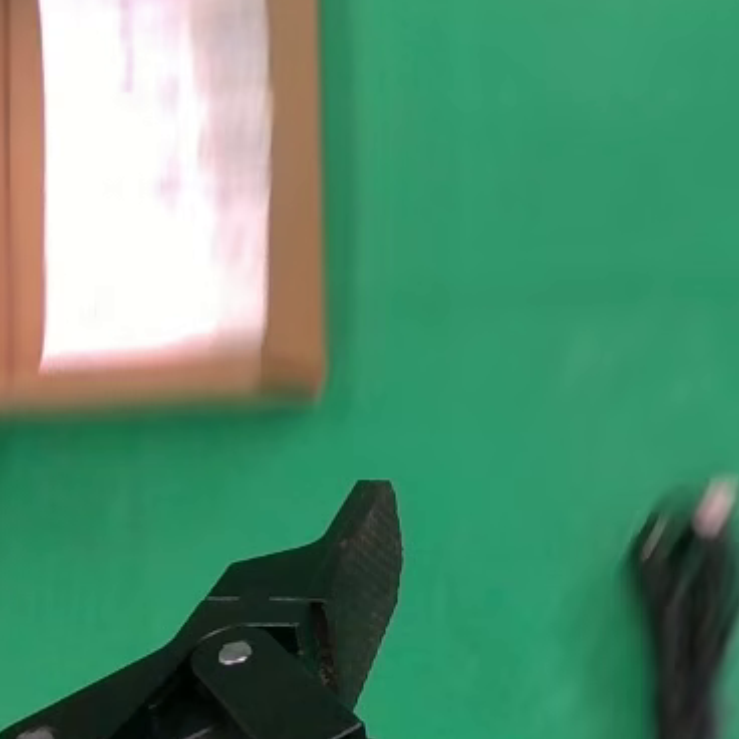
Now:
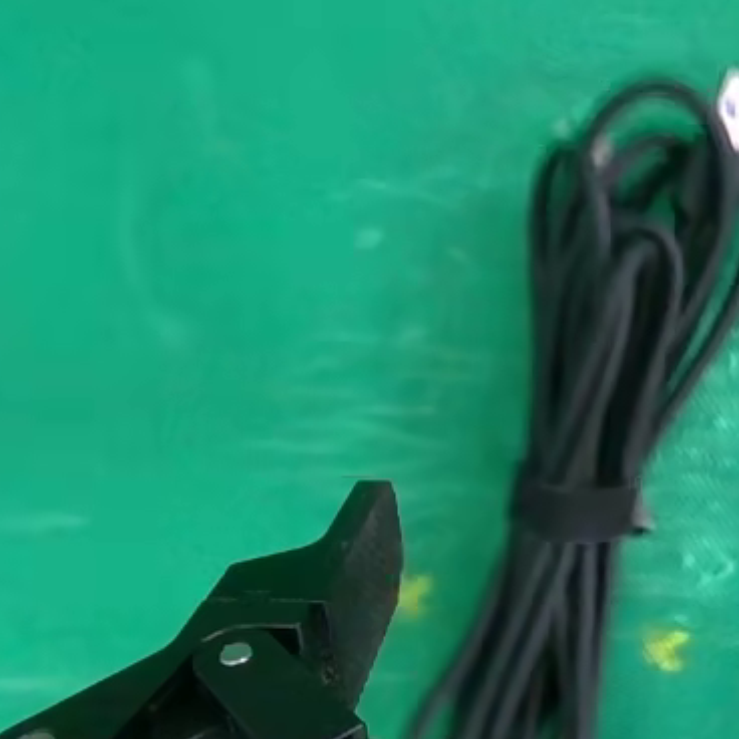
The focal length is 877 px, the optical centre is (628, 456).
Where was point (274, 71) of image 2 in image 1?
[473, 566]
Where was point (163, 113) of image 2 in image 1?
[425, 599]
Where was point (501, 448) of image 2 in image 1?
[622, 730]
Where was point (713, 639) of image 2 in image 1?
out of view
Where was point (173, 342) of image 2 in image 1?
[446, 710]
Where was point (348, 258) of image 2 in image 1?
[524, 648]
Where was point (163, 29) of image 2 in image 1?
[420, 560]
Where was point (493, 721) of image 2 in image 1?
out of view
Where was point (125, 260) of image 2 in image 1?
[417, 674]
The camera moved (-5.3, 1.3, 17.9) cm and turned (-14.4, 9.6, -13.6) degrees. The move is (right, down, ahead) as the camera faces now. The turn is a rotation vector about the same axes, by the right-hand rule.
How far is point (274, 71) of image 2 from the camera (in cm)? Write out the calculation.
In image 1: (473, 566)
Lens distortion: small
With the camera's turn undone = (473, 566) rotated by (14.4, -9.6, 13.6) degrees = (318, 286)
Disparity in y = 286 - 71 = 215 px
Pixels from centre = 286 - 456 = -170 px
Depth = (focal length * move down - pixels from centre * move ahead) / disparity = (877 * 1.3 - (-170) * 17.9) / 215 = (1140.1 - (-3043)) / 215 = 4183.1 / 215 = 19.5 cm
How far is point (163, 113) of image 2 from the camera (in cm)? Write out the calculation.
In image 1: (425, 599)
Lens distortion: small
With the camera's turn undone = (425, 599) rotated by (14.4, -9.6, 13.6) degrees = (260, 308)
Disparity in y = 308 - 113 = 195 px
Pixels from centre = 308 - 456 = -148 px
Depth = (focal length * move down - pixels from centre * move ahead) / disparity = (877 * 1.3 - (-148) * 17.9) / 195 = (1140.1 - (-2649.2)) / 195 = 3789.3 / 195 = 19.4 cm
